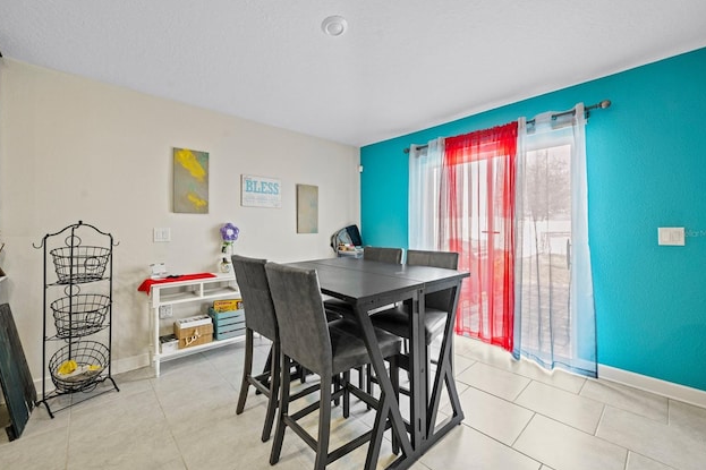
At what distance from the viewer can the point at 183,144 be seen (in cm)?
293

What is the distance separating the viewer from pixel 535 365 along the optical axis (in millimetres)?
2679

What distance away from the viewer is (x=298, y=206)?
151 inches

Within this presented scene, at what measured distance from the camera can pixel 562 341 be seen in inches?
101

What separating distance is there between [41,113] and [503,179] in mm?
3797

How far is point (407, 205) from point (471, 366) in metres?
1.99

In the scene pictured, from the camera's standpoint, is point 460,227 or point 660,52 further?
point 460,227

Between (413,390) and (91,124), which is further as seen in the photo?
(91,124)

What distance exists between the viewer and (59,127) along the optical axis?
2348 millimetres

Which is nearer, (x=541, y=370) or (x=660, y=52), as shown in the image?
(x=660, y=52)

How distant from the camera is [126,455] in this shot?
164 centimetres

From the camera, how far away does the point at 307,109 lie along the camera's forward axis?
3.11 m

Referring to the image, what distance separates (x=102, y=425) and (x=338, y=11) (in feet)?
9.23

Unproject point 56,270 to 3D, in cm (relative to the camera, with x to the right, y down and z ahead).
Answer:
(-223, 26, 233)

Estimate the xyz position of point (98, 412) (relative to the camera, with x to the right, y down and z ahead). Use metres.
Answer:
(-1.66, 1.16, 2.03)

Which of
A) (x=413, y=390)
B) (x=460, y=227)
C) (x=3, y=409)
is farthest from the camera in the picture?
(x=460, y=227)

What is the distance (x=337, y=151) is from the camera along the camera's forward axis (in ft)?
14.0

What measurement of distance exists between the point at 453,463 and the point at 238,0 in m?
2.65

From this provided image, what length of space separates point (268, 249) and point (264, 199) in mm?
573

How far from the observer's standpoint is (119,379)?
247 cm

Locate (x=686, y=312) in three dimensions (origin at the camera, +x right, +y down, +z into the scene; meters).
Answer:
(2.30, 0.53, 2.12)

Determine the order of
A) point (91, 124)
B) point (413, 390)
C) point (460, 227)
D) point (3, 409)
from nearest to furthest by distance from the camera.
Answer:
1. point (413, 390)
2. point (3, 409)
3. point (91, 124)
4. point (460, 227)

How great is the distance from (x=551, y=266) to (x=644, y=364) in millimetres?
896
